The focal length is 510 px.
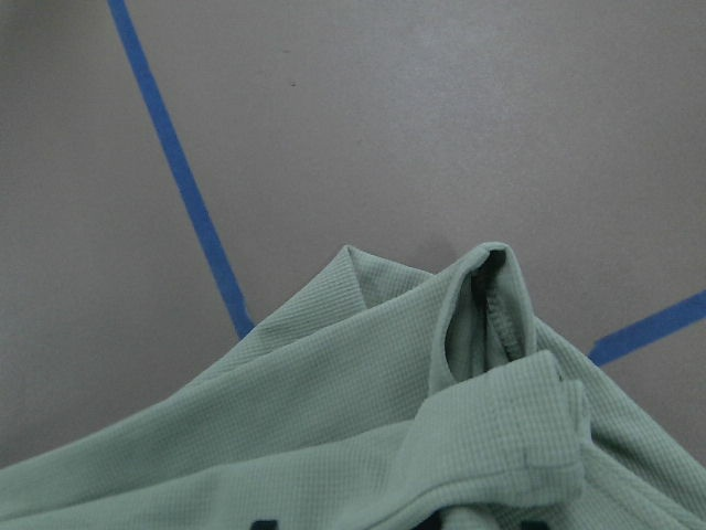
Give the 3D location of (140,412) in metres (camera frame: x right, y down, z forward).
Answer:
(-0.095, 0.066, 0.226)

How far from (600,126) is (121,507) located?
0.869 ft

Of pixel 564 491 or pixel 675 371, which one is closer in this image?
pixel 564 491

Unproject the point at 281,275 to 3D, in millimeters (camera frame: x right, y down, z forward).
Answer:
(-35, 6, 244)

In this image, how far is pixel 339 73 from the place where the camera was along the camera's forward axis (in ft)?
0.870

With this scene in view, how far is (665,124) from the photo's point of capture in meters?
0.228

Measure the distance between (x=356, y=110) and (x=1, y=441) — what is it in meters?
0.241

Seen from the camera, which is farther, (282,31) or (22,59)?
(22,59)

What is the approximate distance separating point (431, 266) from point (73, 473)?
0.184 meters

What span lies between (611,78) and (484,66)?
0.058m

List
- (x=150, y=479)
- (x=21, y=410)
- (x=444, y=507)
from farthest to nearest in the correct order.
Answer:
1. (x=21, y=410)
2. (x=150, y=479)
3. (x=444, y=507)

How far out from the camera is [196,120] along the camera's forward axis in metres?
0.275

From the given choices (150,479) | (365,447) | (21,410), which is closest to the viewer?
(365,447)

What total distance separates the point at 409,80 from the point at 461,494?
7.53 inches

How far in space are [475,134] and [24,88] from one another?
26.4cm

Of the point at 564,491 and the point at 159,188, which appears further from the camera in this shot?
the point at 159,188

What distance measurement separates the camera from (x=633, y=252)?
0.717 ft

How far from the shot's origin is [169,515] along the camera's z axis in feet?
0.667

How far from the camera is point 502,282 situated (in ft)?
0.681

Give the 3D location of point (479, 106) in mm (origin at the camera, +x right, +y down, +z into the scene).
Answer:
(60, -76, 246)

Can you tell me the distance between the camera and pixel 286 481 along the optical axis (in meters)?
0.194

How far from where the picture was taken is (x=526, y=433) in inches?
6.30

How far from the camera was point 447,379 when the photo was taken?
200 mm
